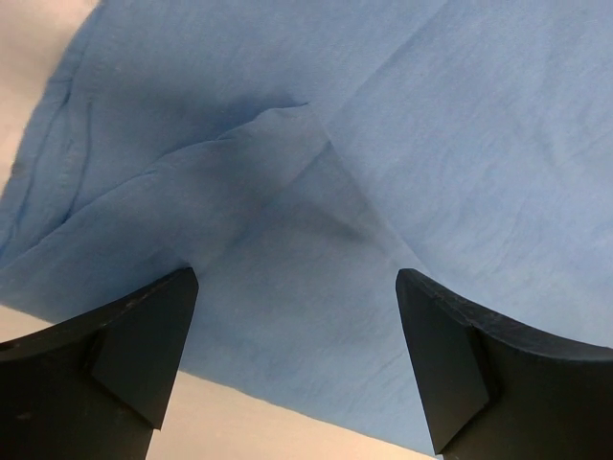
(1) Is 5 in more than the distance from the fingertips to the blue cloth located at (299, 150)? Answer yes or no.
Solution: Yes
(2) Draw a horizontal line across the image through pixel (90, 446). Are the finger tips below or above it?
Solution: Above
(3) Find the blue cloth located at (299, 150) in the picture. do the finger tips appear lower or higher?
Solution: Lower
